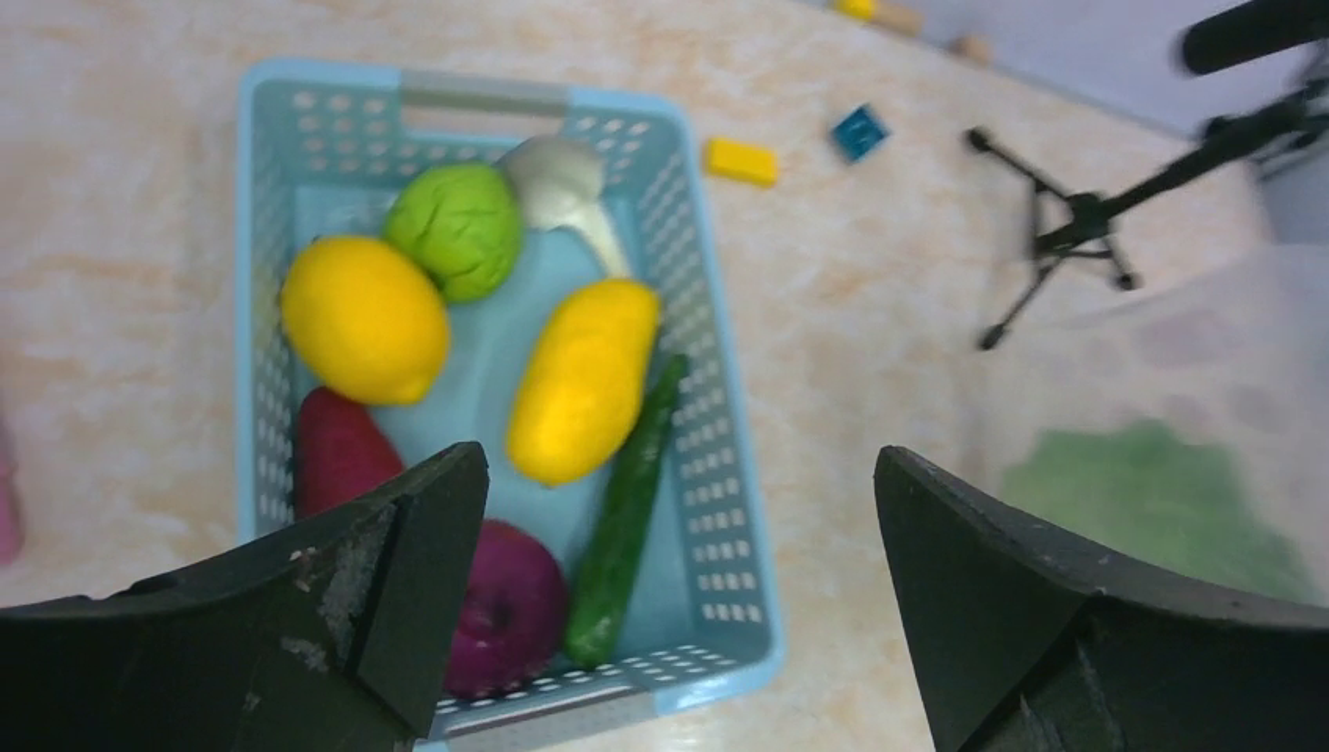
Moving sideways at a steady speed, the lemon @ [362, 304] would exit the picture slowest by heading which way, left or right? right
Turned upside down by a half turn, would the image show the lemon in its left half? no
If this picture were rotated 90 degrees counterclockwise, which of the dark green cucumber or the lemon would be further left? the lemon
